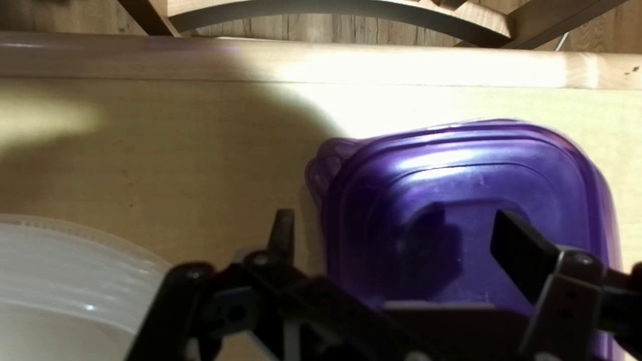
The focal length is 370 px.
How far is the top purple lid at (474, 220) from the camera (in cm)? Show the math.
True size ≈ 17.9 cm
Opposite edges: (324, 240), (612, 203)
Size in the image = √((612 - 324)² + (240 - 203)²) = 290 px
Depth = focal length × true size / size in the image = 370 × 17.9 / 290 = 22.8 cm
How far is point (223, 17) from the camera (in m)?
0.43
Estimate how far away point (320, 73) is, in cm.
22.1
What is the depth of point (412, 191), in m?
0.20
